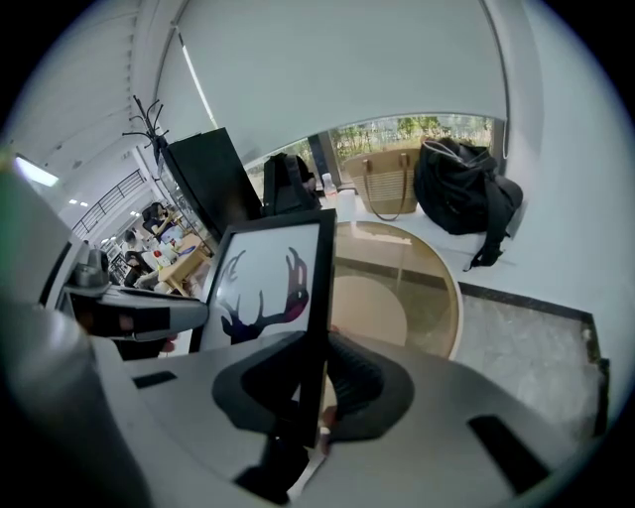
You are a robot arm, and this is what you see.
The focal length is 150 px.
Question: How far into the scene is the point at <449, 274>, counting from the camera? Reply in plain English.
Answer: Maybe 28.5 cm.

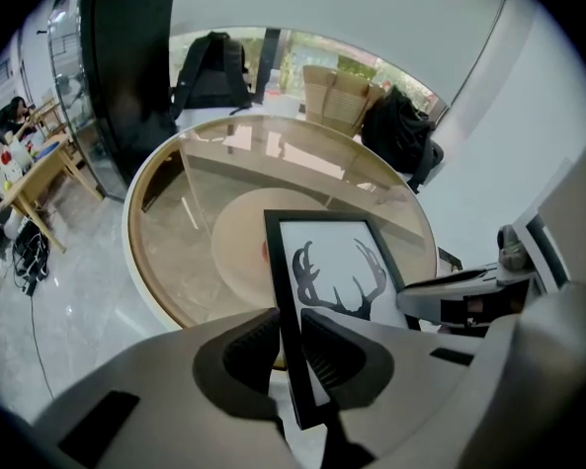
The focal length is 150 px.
Question: How far into the scene is the point at <385, 250>, counting from the camera? Reply in plain English.
Answer: Maybe 15.4 cm.

